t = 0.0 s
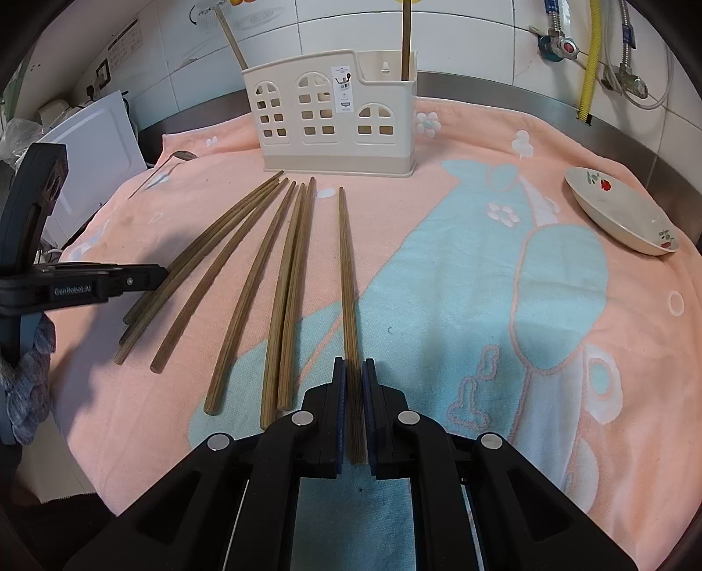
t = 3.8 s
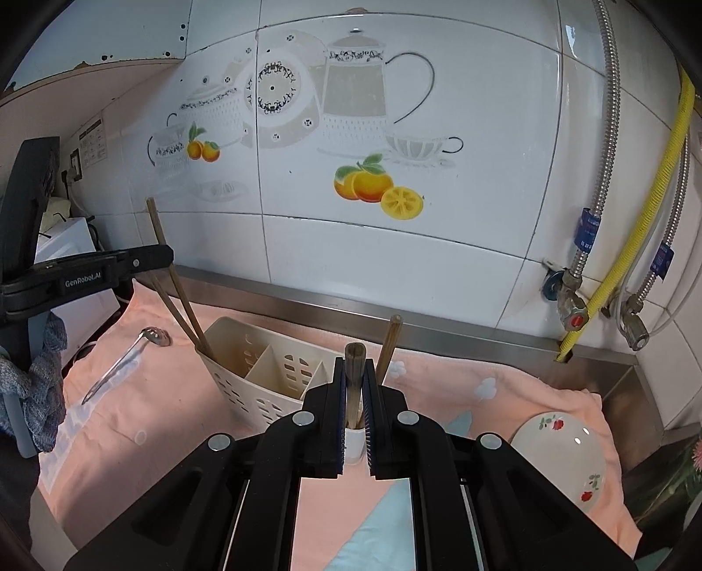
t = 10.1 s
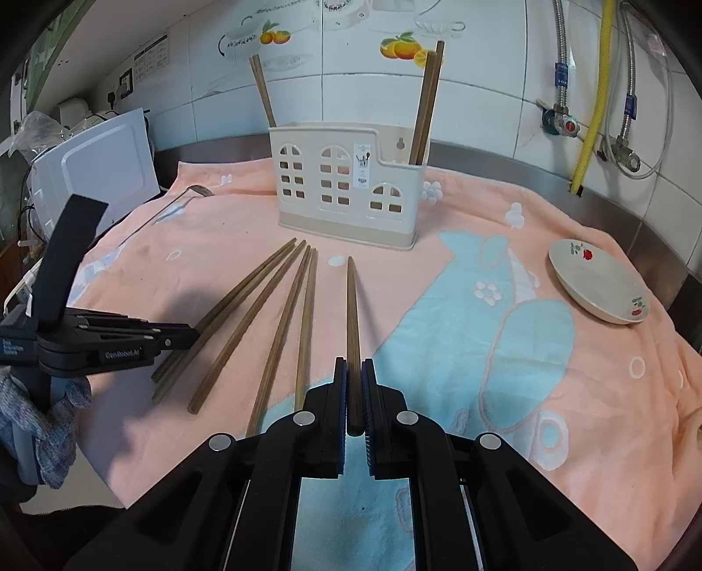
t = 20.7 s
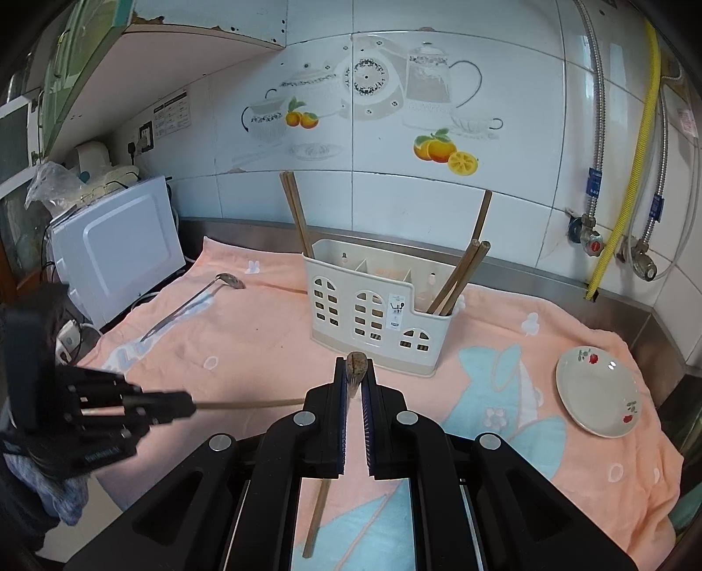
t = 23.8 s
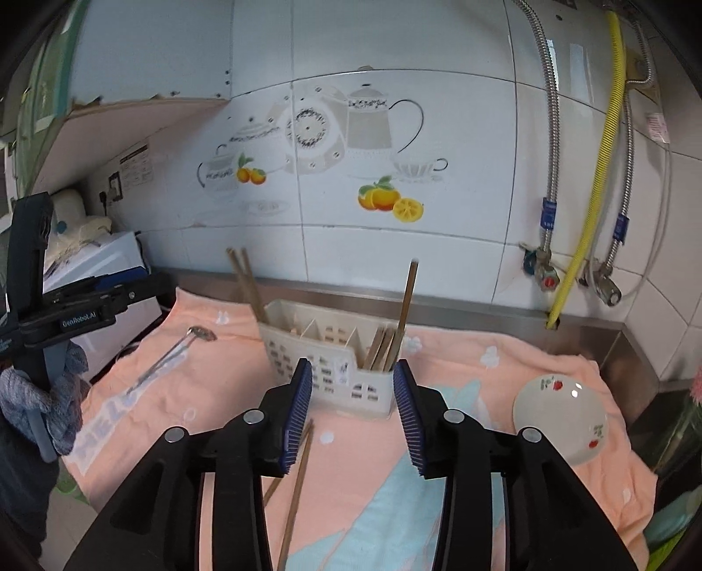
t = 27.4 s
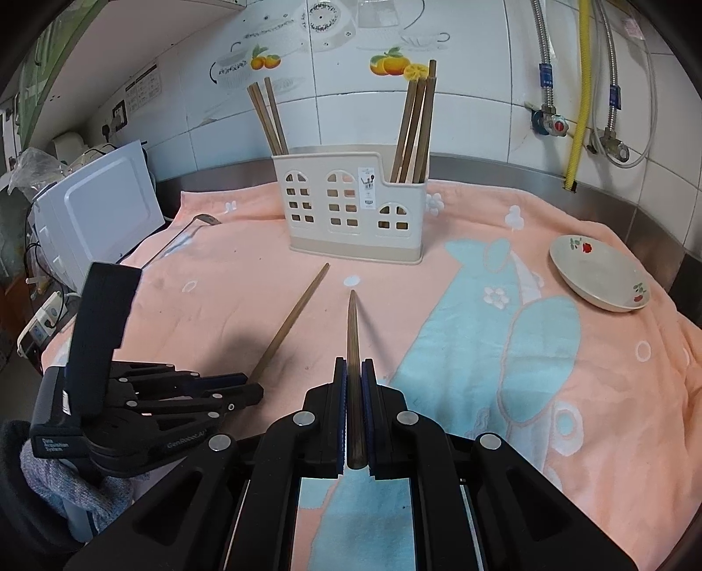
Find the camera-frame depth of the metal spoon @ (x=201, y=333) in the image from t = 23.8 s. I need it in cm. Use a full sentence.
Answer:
Judging by eye, the metal spoon @ (x=201, y=333) in the image from t = 23.8 s is 50.9 centimetres from the camera.
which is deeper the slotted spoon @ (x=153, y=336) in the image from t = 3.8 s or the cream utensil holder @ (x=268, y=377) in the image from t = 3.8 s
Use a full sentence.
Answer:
Comparing the cream utensil holder @ (x=268, y=377) in the image from t = 3.8 s and the slotted spoon @ (x=153, y=336) in the image from t = 3.8 s, the more distant object is the slotted spoon.
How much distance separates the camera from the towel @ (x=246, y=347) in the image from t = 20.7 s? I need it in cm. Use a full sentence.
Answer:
The scene depth at the towel @ (x=246, y=347) in the image from t = 20.7 s is 39.5 centimetres.
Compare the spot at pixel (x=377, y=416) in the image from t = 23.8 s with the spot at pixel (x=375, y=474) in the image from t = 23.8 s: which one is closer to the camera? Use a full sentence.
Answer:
Of the spot at pixel (x=375, y=474) in the image from t = 23.8 s and the spot at pixel (x=377, y=416) in the image from t = 23.8 s, the one nearer the lens is the spot at pixel (x=375, y=474) in the image from t = 23.8 s.
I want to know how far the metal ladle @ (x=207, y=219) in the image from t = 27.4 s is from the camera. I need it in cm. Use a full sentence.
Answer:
In camera coordinates, the metal ladle @ (x=207, y=219) in the image from t = 27.4 s has a depth of 46.6 centimetres.
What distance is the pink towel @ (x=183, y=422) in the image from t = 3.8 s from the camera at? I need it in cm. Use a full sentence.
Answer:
The z-distance from the camera to the pink towel @ (x=183, y=422) in the image from t = 3.8 s is 31.1 centimetres.
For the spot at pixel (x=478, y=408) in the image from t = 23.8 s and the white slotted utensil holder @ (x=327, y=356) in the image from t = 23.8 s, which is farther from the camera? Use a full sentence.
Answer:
Comparing the white slotted utensil holder @ (x=327, y=356) in the image from t = 23.8 s and the spot at pixel (x=478, y=408) in the image from t = 23.8 s, the more distant object is the spot at pixel (x=478, y=408) in the image from t = 23.8 s.
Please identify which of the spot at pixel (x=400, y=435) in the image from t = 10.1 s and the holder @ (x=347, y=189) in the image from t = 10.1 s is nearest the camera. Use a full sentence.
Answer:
Between the spot at pixel (x=400, y=435) in the image from t = 10.1 s and the holder @ (x=347, y=189) in the image from t = 10.1 s, the one more in the foreground is the spot at pixel (x=400, y=435) in the image from t = 10.1 s.
